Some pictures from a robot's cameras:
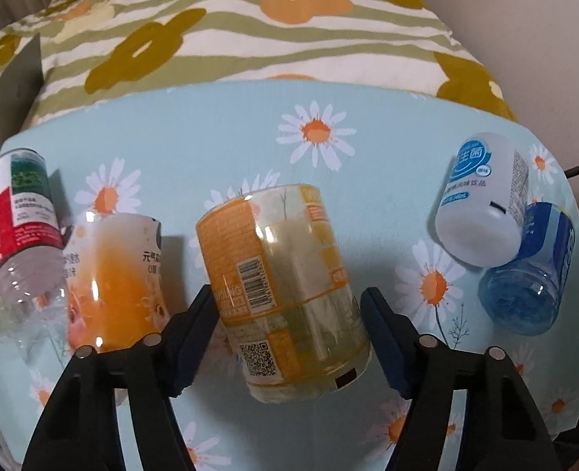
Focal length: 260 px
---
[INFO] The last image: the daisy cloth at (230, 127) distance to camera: 0.156m
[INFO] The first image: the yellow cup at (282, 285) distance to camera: 0.085m
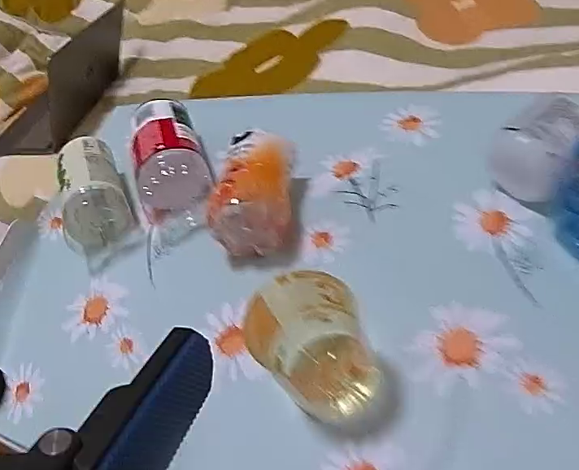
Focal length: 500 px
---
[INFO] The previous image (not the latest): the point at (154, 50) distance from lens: 0.362m
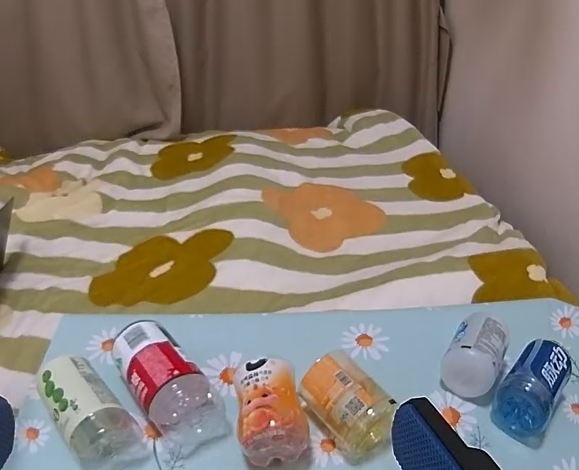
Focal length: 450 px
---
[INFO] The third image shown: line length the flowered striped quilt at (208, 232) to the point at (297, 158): 0.470m
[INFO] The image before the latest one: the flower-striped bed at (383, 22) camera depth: 0.831m
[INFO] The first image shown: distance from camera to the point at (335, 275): 0.094m
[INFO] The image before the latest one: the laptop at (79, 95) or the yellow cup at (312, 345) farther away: The laptop
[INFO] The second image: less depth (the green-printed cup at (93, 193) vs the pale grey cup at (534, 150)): The pale grey cup
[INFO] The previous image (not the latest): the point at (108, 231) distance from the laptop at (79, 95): 0.632m
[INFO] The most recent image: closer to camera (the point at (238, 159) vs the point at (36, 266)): The point at (36, 266)
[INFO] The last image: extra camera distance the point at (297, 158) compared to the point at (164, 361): 0.935m
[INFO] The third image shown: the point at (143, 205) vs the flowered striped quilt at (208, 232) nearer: The flowered striped quilt at (208, 232)
